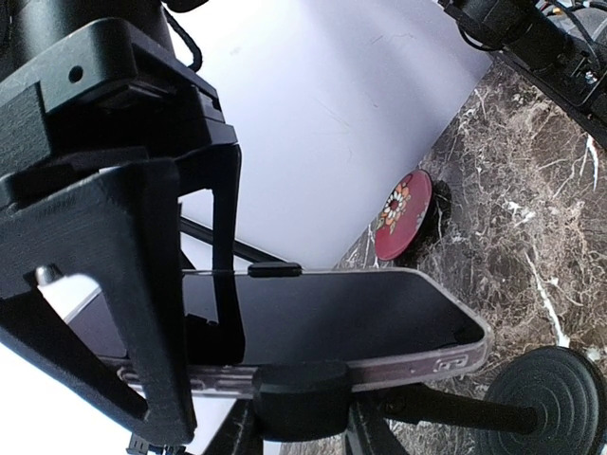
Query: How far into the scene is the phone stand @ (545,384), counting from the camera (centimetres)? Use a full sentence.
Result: Judging by eye, the phone stand @ (545,384) is 15.8cm from the camera.
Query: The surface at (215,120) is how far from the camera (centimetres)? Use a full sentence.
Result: From where the picture was taken, the surface at (215,120) is about 10.3cm away.
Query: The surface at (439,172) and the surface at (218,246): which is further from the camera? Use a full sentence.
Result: Comparing the surface at (439,172) with the surface at (218,246), the object at greater depth is the surface at (439,172).
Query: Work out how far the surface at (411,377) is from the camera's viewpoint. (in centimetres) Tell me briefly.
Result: Measured from the camera, the surface at (411,377) is 8.5cm away.
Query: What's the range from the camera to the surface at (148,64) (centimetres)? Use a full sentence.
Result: The distance between the lens and the surface at (148,64) is 6.1cm.
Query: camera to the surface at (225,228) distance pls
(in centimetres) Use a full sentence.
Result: The surface at (225,228) has a depth from the camera of 14.9cm.
